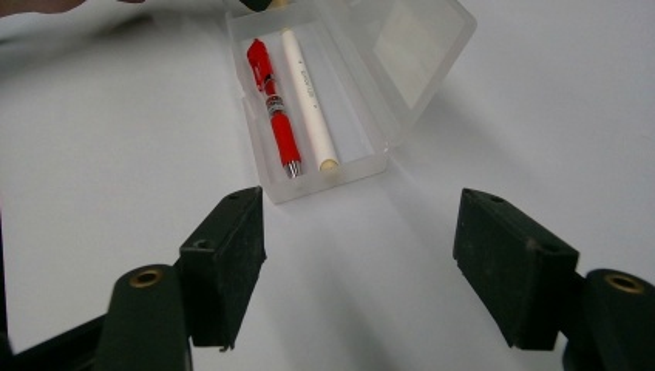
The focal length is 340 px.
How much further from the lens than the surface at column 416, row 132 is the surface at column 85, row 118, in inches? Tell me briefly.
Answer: My estimate is 1.7 inches.
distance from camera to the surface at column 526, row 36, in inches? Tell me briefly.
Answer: 9.6 inches or so.
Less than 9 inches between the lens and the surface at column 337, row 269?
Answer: yes
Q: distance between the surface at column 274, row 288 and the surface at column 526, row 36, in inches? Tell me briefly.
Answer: roughly 9.7 inches
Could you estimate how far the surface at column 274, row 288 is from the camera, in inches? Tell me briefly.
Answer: Maybe 6.4 inches.
